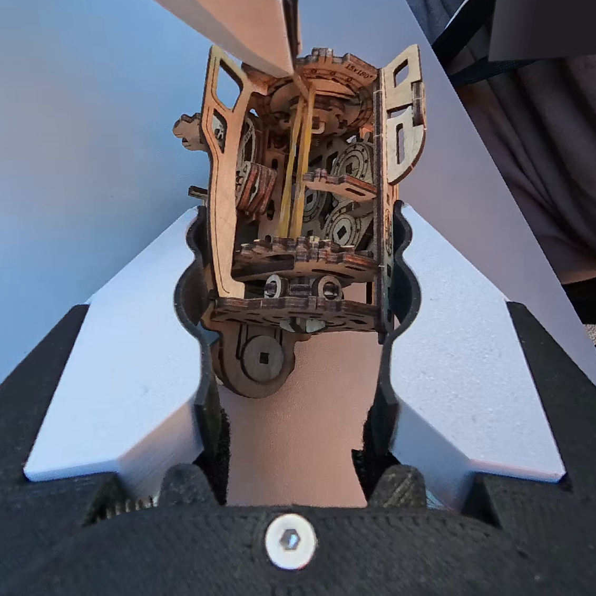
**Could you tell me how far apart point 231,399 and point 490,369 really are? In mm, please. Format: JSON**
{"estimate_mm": 112}

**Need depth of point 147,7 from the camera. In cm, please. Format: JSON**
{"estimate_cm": 17.4}

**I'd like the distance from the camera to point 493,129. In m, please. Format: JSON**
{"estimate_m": 0.243}

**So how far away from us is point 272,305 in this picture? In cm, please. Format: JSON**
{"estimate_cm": 10.8}

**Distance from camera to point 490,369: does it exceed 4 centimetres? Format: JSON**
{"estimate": true}

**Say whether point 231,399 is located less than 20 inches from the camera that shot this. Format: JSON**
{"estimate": true}

